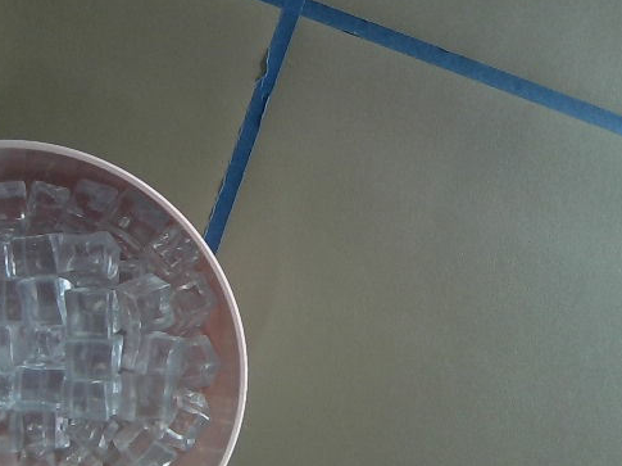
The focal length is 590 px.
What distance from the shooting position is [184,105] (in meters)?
0.343

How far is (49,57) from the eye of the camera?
336 mm

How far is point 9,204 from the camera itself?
289 mm

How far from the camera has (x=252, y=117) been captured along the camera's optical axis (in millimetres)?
346

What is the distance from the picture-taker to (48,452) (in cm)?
30.4

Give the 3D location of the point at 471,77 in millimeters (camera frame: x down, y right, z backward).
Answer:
(-89, 92, -353)

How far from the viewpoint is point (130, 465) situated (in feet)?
1.000

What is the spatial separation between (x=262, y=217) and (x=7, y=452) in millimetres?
189

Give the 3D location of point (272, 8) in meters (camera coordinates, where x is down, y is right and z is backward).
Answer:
(-0.127, -0.022, -0.343)

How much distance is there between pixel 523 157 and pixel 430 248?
0.248 ft

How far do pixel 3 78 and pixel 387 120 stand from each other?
0.223 meters

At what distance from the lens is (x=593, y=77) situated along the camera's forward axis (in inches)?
14.10

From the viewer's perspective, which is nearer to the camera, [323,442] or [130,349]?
[130,349]

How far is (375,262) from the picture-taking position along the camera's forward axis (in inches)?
14.06

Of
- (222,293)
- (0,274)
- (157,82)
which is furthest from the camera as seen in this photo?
(157,82)

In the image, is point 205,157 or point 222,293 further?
point 205,157

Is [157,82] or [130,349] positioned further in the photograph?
[157,82]

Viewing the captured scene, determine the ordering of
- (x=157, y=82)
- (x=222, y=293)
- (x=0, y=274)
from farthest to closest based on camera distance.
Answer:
(x=157, y=82), (x=0, y=274), (x=222, y=293)

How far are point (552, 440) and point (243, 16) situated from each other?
0.317 metres

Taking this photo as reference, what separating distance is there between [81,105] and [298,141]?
0.416 feet

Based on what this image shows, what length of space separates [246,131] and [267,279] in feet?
0.288

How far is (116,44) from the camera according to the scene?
338 mm

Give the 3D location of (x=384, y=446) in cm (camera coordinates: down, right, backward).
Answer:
(13.2, 4.5, -36.5)
